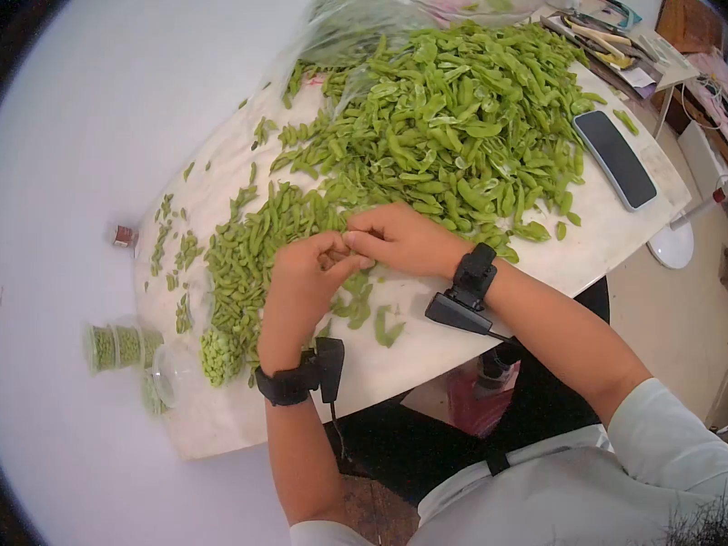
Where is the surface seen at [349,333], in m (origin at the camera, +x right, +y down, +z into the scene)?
(-0.019, 0.077, 0.353)

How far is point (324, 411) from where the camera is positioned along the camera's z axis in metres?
0.303

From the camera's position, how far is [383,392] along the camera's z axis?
0.333 meters

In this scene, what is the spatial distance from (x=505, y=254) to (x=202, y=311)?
1.678 ft

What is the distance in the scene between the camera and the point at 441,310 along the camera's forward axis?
0.296 m

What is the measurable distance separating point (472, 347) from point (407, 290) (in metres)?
0.106

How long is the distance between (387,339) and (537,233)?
0.227 meters

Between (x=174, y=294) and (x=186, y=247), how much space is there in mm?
108

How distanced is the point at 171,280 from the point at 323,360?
1.599ft

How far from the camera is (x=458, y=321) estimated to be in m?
0.290

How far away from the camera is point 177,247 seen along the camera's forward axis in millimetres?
546

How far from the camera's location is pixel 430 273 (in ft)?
0.873

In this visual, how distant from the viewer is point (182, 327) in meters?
0.496

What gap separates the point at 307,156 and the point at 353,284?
232 millimetres

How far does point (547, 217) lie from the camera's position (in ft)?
0.944

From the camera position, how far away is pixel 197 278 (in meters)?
0.488

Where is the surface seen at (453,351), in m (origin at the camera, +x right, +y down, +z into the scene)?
(0.107, 0.094, 0.316)

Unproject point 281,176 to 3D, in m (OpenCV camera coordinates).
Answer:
(-0.143, -0.166, 0.447)
